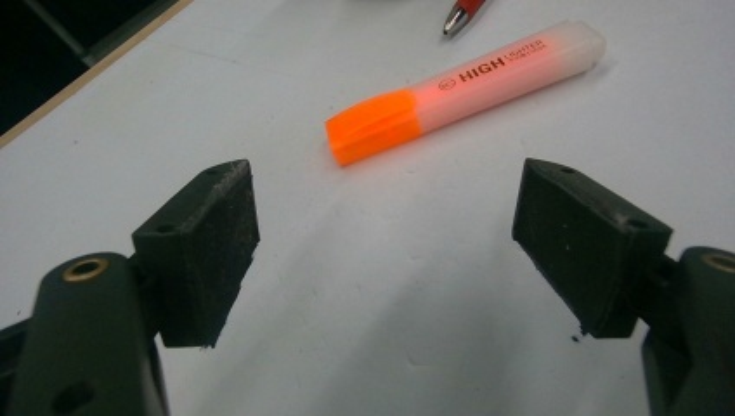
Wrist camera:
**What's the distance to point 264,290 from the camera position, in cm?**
14.7 cm

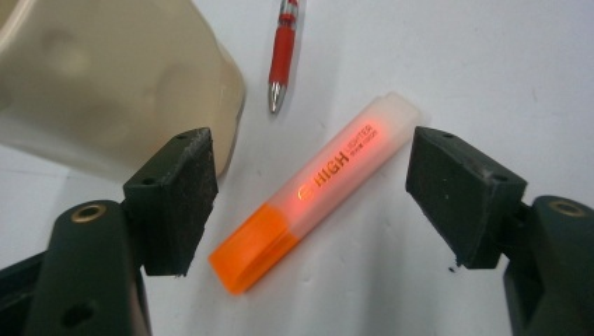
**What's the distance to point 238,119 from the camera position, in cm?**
18.2 cm

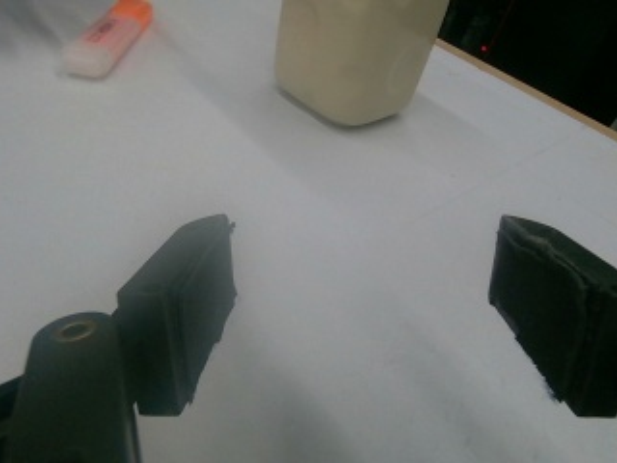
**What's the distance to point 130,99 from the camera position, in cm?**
24.4 cm

